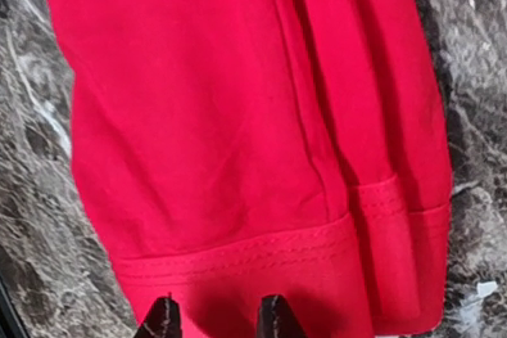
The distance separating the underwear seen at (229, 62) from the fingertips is 63 millimeters.
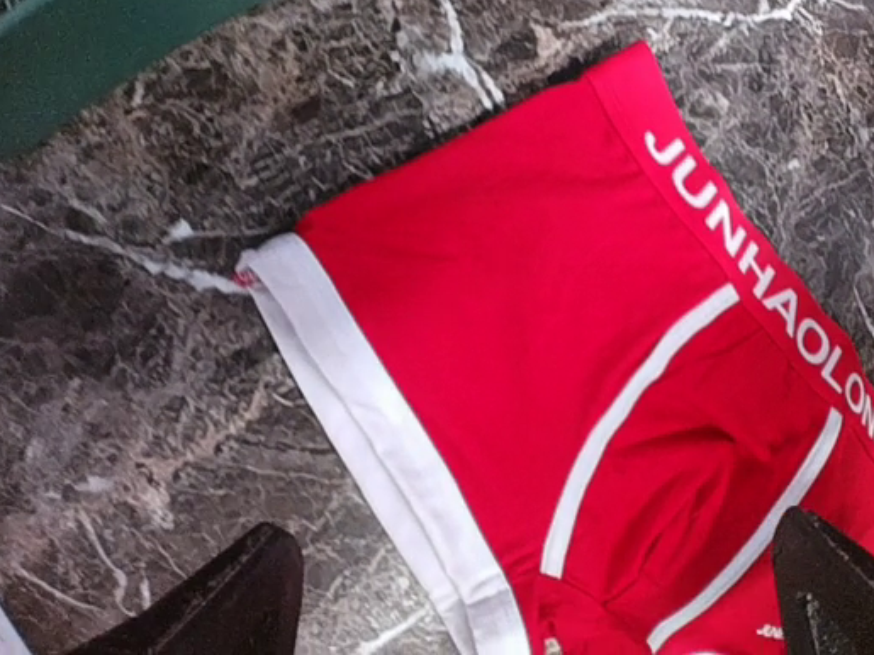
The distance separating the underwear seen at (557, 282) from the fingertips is 130 millimeters.
